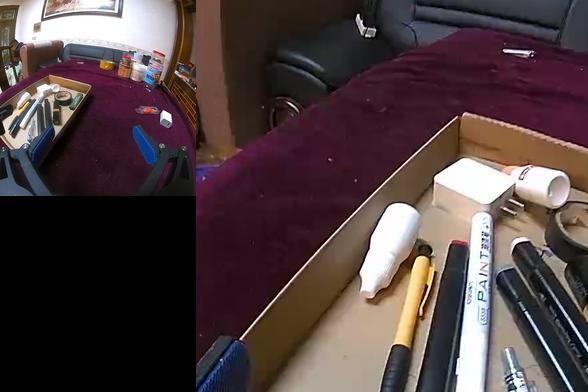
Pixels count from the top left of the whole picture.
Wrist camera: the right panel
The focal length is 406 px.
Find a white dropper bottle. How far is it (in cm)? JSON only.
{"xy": [390, 246], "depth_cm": 23.8}
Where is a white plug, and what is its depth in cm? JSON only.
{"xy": [474, 185], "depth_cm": 28.6}
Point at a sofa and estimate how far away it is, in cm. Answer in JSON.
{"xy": [481, 4], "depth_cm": 141.3}
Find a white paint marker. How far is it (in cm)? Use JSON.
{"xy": [476, 307], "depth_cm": 21.4}
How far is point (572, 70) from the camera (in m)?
0.613
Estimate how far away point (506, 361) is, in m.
0.201
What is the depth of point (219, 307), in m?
0.214
